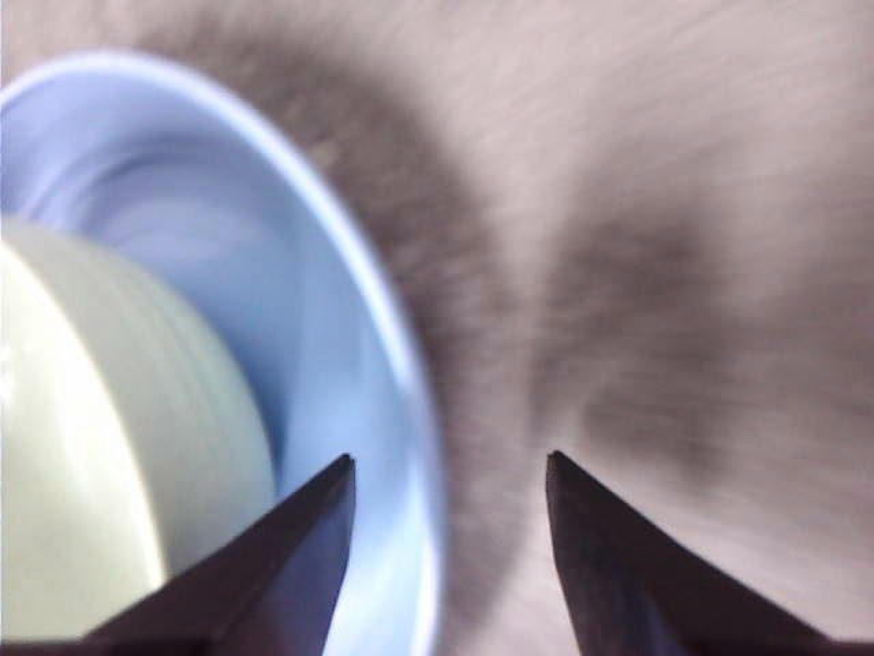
Gripper pointing at the plate at [314, 299] with under 20 mm of offset from its axis? (Y/N) Answer: N
For alignment with the bowl at [123, 451], is a left correction of the hand required? (Y/N) Answer: Y
How far ahead of the fingertips is the plate at [314, 299], measured along the gripper's pointing direction (mm)? Answer in a sentence. Answer: I'd say 52 mm.
